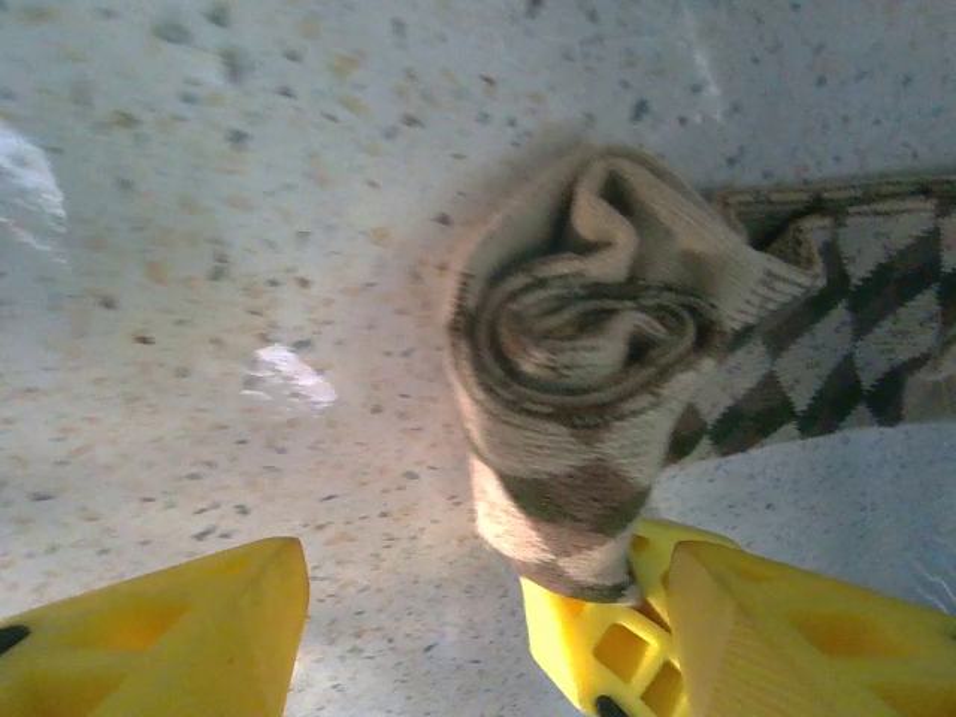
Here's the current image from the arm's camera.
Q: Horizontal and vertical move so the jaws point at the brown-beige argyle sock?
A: 1.0 inches right and 1.3 inches up
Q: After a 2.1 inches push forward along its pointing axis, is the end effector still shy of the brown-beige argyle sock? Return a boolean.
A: false
